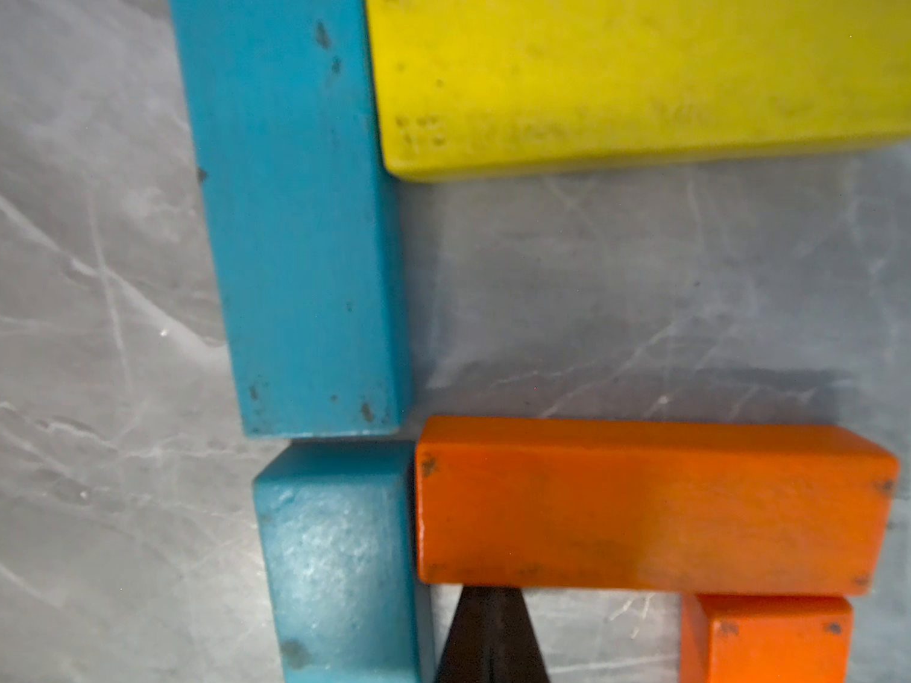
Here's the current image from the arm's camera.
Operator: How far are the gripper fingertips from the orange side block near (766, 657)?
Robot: 0.058 meters
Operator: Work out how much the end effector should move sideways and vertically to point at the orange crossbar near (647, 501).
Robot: 0.028 meters to the right, 0.031 meters up
